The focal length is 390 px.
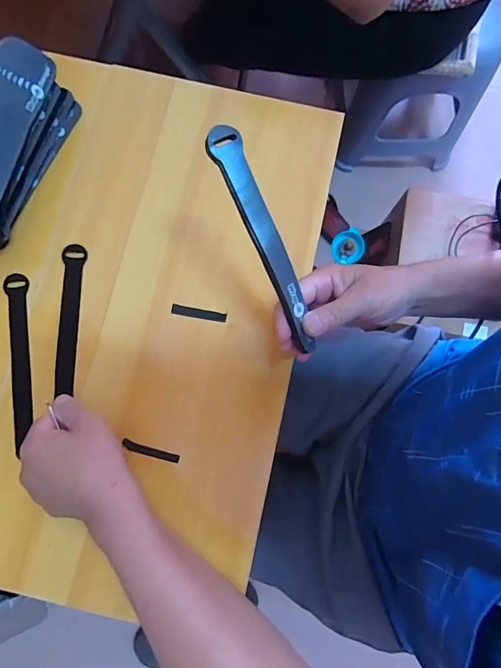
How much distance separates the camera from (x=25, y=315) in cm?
43.4

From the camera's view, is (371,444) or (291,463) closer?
(371,444)

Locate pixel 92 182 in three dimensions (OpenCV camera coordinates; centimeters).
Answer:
(-19.4, -18.7, 47.9)

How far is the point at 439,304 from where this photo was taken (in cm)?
38.4

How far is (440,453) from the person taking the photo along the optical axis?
0.321 m

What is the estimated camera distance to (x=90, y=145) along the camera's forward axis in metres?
0.477

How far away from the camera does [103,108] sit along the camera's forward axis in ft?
1.563

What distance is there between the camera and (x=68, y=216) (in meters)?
0.461

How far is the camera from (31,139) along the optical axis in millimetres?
437

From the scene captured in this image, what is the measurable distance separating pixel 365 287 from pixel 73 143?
38.8 cm

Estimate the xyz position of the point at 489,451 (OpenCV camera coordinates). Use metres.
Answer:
(0.166, 0.082, 0.270)

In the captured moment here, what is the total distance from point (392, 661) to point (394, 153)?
3.262 ft

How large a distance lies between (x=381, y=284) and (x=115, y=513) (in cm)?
30.0

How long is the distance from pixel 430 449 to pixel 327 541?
20.0 centimetres

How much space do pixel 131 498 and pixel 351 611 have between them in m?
0.313

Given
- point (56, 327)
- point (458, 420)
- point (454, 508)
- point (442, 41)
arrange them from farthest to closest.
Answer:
point (442, 41)
point (56, 327)
point (458, 420)
point (454, 508)

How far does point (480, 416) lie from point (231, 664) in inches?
9.70

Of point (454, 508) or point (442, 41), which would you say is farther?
point (442, 41)

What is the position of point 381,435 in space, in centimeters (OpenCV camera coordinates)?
(14.8, 11.5, 43.8)

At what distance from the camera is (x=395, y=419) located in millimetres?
423

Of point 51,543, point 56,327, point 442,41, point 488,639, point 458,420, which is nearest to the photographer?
point 488,639

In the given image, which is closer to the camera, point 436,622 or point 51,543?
point 436,622

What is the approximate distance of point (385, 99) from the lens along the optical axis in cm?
79.2
